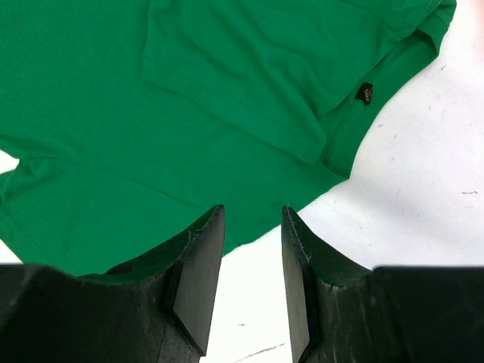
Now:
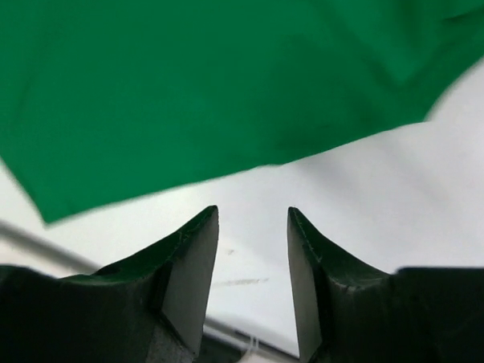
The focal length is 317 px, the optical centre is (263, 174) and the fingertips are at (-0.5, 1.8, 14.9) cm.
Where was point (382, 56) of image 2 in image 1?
[293, 148]
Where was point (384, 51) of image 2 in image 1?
[292, 145]
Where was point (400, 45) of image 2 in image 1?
[301, 138]
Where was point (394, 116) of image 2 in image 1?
[321, 186]
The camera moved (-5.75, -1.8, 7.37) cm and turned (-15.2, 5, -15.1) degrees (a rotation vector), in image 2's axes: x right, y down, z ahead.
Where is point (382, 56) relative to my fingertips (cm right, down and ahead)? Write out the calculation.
Same point in image 1: (293, 148)
Lens distortion: small
Corrected for the turn = (293, 148) rotated by (15.2, -5, 15.1) degrees = (284, 66)
Shift in x = 284 − 382 = -98 px
Pixels from centre = 284 − 263 = 21 px
Depth = (focal length × move right − pixels from centre × move ahead) / shift = (317 × (-5.75) − 21 × 7.37) / (-98) = (-1822.75 − 154.77) / (-98) = -1977.52 / (-98) = 20.2 cm
Right of the camera = (x − centre x) × depth / focal length = (382 − 263) × 20.2 / 317 = 7.6 cm
Down from the camera = (y − centre y) × depth / focal length = (56 − 174) × 20.2 / 317 = -7.5 cm
Offset = (right, down, depth) − fingertips = (7.6, -7.5, 20.2) − (-0.5, 1.8, 14.9) = (8.1, -9.3, 5.3) cm
If I closed now, would that point be between the fingertips? no
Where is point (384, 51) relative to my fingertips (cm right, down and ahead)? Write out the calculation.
Same point in image 1: (292, 145)
Lens distortion: small
Corrected for the turn = (292, 145) rotated by (15.2, -5, 15.1) degrees = (284, 63)
Shift in x = 284 − 384 = -100 px
Pixels from centre = 284 − 263 = 21 px
Depth = (focal length × move right − pixels from centre × move ahead) / shift = (317 × (-5.75) − 21 × 7.37) / (-100) = (-1822.75 − 154.77) / (-100) = -1977.52 / (-100) = 19.8 cm
Right of the camera = (x − centre x) × depth / focal length = (384 − 263) × 19.8 / 317 = 7.6 cm
Down from the camera = (y − centre y) × depth / focal length = (51 − 174) × 19.8 / 317 = -7.7 cm
Offset = (right, down, depth) − fingertips = (7.6, -7.7, 19.8) − (-0.5, 1.8, 14.9) = (8.1, -9.5, 4.9) cm
If I closed now, would that point be between the fingertips? no
